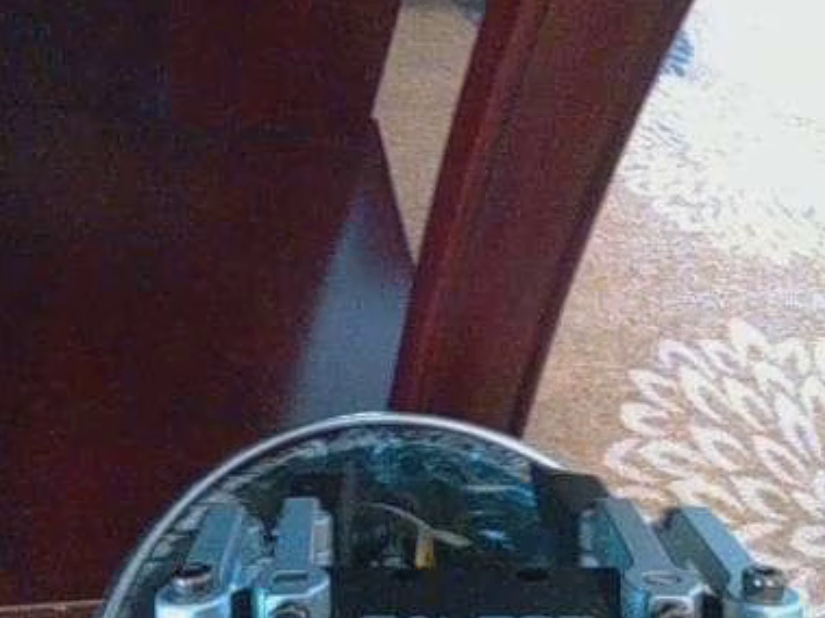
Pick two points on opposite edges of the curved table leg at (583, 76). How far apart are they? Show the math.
Actual size ≈ 7.0 cm
Edge pixels: (481, 31), (644, 104)
Apparent size = √((644 - 481)² + (104 - 31)²) = 179 px
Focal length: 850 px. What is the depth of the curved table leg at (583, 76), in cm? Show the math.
Distance from the camera = focal length · actual size / apparent size = 850 · 7.0 / 179 = 33.2 cm
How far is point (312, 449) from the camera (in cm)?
32.9
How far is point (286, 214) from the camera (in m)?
0.68
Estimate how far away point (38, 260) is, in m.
0.59
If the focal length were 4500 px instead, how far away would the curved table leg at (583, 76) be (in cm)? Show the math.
Distance from the camera = focal length · actual size / apparent size = 4500 · 7.0 / 179 = 176.0 cm
